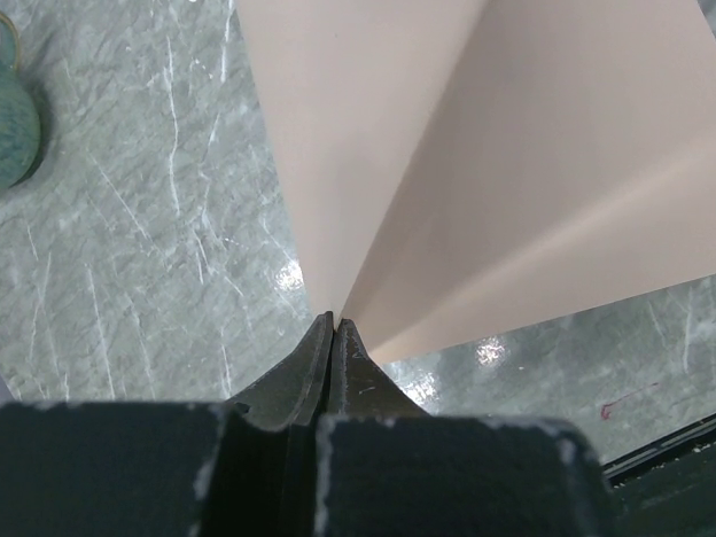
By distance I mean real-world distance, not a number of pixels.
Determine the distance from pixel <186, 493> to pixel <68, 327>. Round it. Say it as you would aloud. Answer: forty-one centimetres
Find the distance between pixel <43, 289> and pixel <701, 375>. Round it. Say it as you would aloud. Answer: forty-nine centimetres
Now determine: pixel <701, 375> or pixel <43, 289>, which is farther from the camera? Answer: pixel <43, 289>
